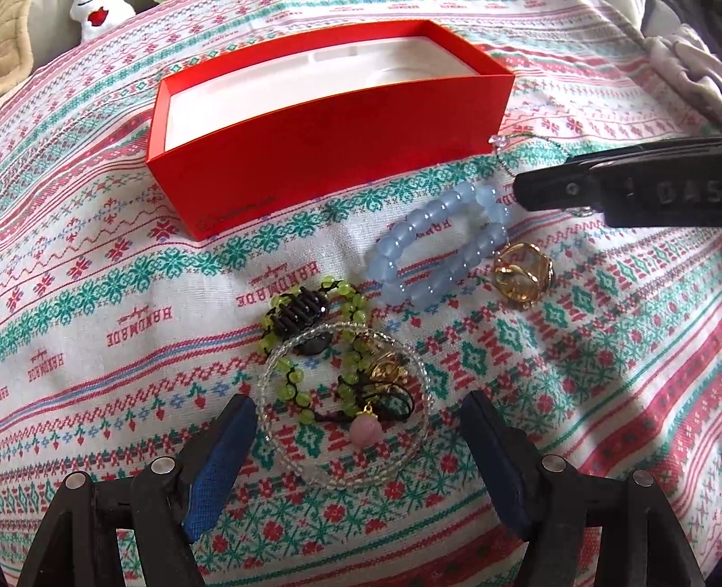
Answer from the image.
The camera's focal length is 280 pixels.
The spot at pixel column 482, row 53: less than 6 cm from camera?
No

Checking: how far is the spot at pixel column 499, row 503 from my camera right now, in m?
Approximately 0.069 m

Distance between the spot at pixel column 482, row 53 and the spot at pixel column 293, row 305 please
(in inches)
Approximately 6.6 in

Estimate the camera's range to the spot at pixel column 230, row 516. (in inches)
Approximately 3.8 in

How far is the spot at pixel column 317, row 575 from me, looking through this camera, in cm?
Approximately 8.5 cm

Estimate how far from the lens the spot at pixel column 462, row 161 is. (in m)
Approximately 0.166 m

